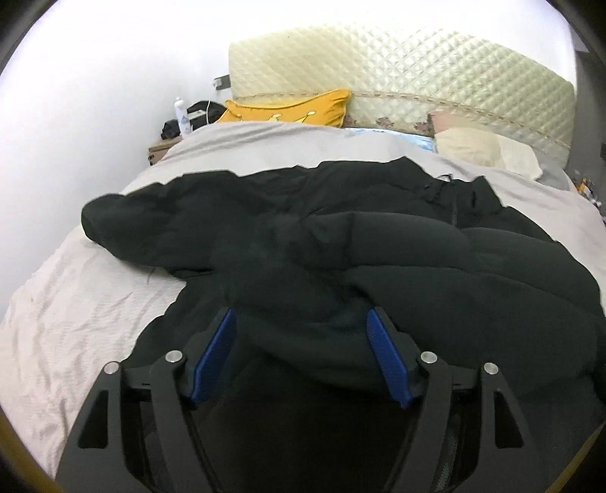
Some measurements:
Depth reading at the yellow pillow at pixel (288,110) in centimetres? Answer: 82 cm
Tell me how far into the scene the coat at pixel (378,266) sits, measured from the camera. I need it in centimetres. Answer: 14 cm
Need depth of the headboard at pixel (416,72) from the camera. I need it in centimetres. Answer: 64 cm
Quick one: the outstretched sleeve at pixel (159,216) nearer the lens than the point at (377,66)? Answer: yep
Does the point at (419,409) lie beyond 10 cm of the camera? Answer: nope
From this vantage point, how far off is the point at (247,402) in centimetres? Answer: 13 cm
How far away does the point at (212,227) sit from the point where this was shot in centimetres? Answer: 27 cm
